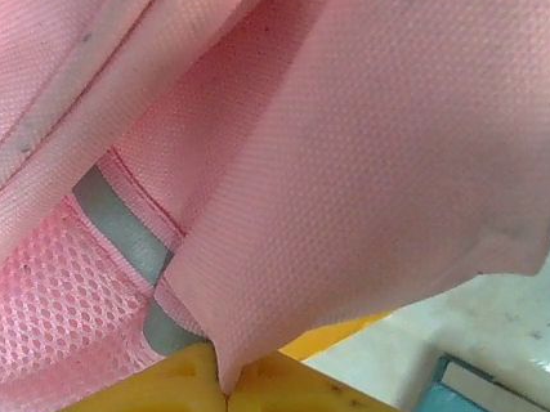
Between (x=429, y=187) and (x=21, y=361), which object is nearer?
(x=429, y=187)

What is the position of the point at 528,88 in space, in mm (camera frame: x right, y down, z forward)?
(35, -16, 72)

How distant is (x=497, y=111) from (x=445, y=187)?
13 mm

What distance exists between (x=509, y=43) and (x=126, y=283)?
82 millimetres

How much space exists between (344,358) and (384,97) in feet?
0.452

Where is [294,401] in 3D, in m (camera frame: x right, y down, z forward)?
(0.003, 0.027, 0.073)

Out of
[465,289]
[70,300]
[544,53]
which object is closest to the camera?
[544,53]

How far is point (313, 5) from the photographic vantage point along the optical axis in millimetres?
82

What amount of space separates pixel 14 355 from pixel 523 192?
0.352 feet

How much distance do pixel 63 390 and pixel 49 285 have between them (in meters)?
0.023

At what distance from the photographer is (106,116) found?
8.7cm

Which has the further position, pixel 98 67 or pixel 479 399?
pixel 479 399

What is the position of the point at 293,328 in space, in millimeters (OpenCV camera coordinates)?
(3, 20, 83)

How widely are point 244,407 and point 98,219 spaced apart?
0.056m

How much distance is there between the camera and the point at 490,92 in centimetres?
7.3

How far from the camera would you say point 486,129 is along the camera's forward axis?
74 mm

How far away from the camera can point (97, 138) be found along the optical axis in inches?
3.54

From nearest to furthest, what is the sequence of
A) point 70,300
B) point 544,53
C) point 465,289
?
1. point 544,53
2. point 70,300
3. point 465,289

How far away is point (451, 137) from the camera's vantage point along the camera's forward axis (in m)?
0.075

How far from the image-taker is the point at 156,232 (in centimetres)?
10.5

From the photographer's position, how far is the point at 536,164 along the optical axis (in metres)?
0.076

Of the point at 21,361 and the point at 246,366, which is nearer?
the point at 246,366

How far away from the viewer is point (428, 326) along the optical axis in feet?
0.547
